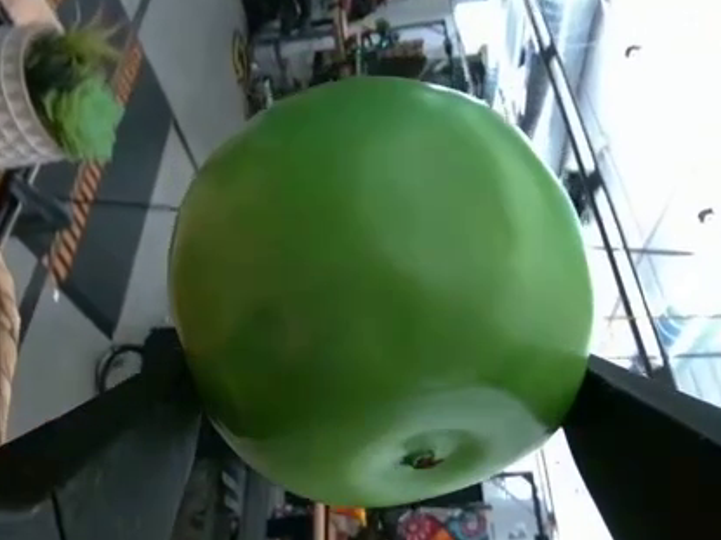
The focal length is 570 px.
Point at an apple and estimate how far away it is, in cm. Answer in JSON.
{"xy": [381, 287], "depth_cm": 7.7}
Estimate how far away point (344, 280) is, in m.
0.08
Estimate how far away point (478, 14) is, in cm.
513.7
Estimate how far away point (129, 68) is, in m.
2.74
